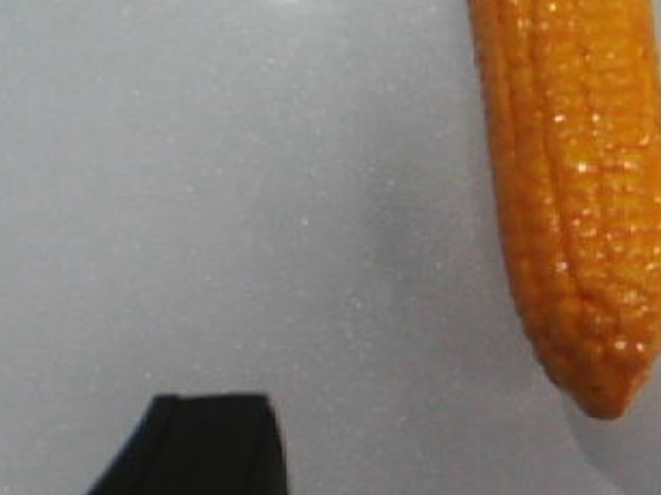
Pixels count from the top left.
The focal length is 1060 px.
Which object lies further away from the lens, the surface at (93, 110) or the surface at (444, 401)? the surface at (93, 110)
Can you tell how far the surface at (50, 412) is from the camera? 26.3 cm
What's the z-distance of the surface at (341, 196) from the camera? 26.2 cm
Estimate the distance from the camera to the surface at (26, 252). 27.5 cm
please estimate depth for the surface at (110, 326) 26.6 cm
is the surface at (280, 117) further away than 10 cm from cam
True or false? true
